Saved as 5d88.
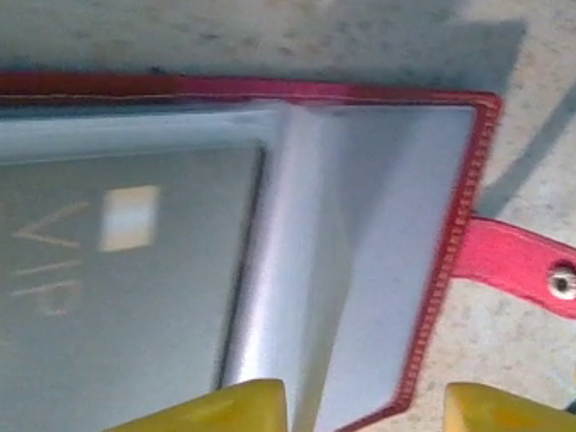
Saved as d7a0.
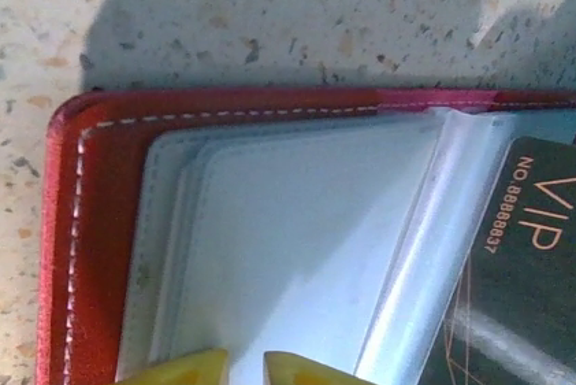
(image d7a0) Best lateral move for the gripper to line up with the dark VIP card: right.
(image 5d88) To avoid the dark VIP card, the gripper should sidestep right.
